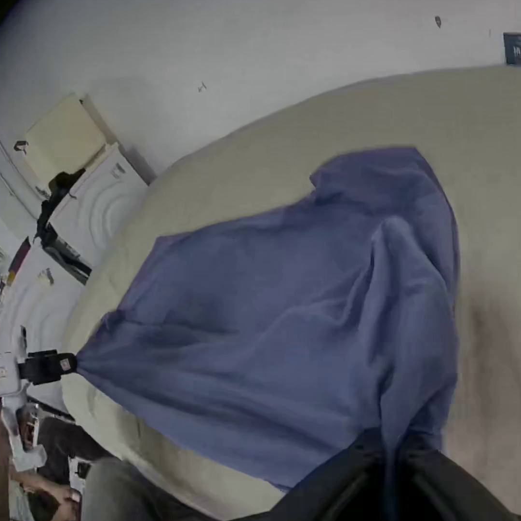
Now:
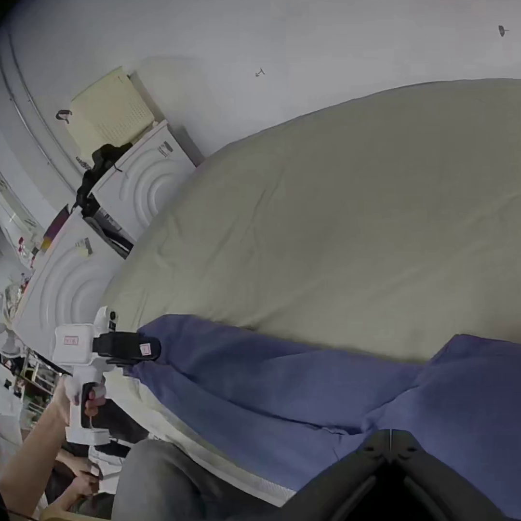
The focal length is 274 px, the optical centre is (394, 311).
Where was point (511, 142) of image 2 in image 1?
[425, 129]
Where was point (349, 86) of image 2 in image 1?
[288, 92]
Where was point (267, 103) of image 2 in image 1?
[212, 116]
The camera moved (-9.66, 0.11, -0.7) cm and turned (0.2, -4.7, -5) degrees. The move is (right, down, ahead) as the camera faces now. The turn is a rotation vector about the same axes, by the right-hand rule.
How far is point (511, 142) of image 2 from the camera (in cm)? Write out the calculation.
In image 1: (425, 129)
Lens distortion: too large to triangulate
Depth by eye ≈ 39.7 cm
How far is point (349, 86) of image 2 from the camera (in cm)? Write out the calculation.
In image 1: (288, 92)
Lens distortion: too large to triangulate
Depth by eye ≈ 86.4 cm
